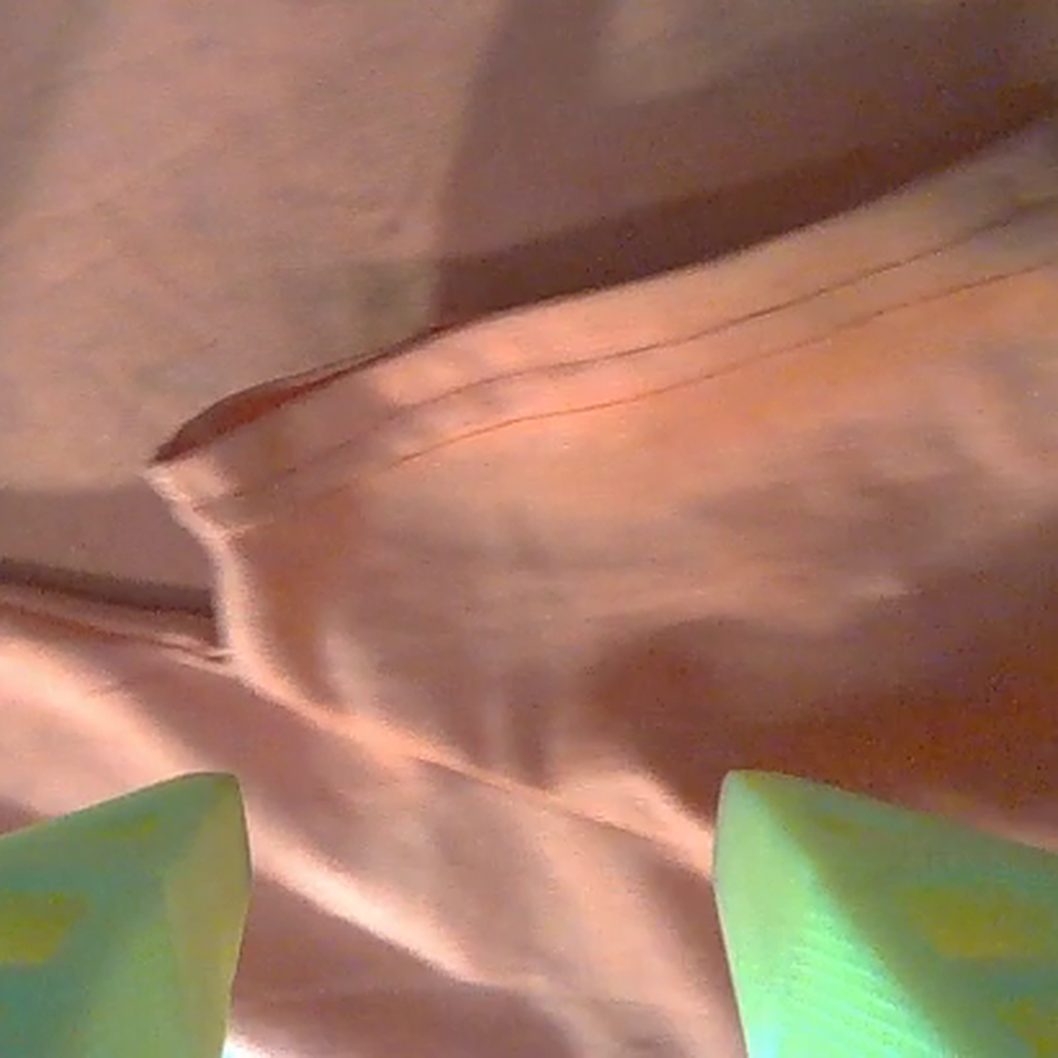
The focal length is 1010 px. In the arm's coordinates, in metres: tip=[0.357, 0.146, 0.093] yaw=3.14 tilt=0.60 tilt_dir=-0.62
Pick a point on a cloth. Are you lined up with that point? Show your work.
Cloth: pixel (670, 469)
Going straight down, the gripper lands at: (724, 607)
Gap right in the picture: about -0.010 m
Gap up in the picture: about 0.022 m
Picture right, in the arm's axes = (cos(yaw), sin(yaw)) = (cos(3.14), sin(3.14)) = (-1.000, 0.002)
Picture up, in the arm's axes = (-sin(yaw), cos(yaw)) = (-0.002, -1.000)
Move = gap right * picture right + gap up * picture up = -0.010 * (-1.000, 0.002) + 0.022 * (-0.002, -1.000) = (0.010, -0.022) m
Target = tip + move = (0.357, 0.146) + (0.010, -0.022) = (0.367, 0.124) m
Length of the move = sqrt(0.010^2 + (-0.022)^2) = 0.024 m
Lined up (within 0.02 m)? 0.024 >= 0.02, so no
